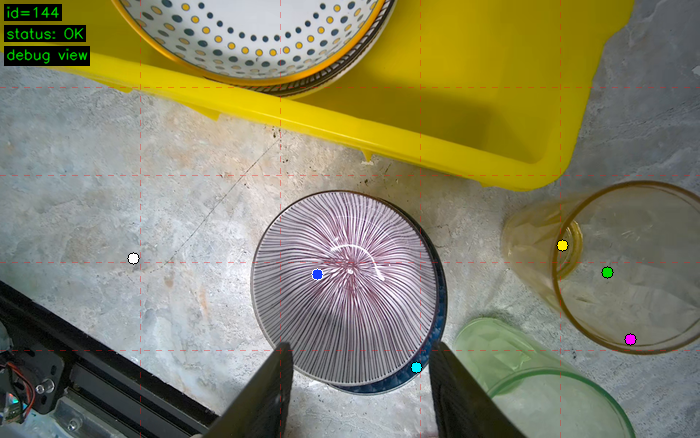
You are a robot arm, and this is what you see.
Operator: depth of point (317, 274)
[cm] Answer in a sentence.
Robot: Point (317, 274) has a depth from the camera of 19.1 centimetres.
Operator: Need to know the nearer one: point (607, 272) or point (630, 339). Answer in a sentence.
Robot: Looking at point (607, 272) and point (630, 339), the camera sits closer to point (630, 339).
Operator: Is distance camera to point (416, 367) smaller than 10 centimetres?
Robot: no
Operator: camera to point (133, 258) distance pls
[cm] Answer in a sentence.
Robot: Point (133, 258) is at a depth of 26.1 centimetres.
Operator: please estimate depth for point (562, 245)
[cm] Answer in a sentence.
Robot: The distance between the lens and point (562, 245) is 20.7 centimetres.
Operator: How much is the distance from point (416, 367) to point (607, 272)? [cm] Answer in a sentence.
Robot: The distance of point (416, 367) from point (607, 272) is about 18.7 centimetres.
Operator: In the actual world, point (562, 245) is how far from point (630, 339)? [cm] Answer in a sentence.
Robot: The distance of point (562, 245) from point (630, 339) is about 9.2 centimetres.
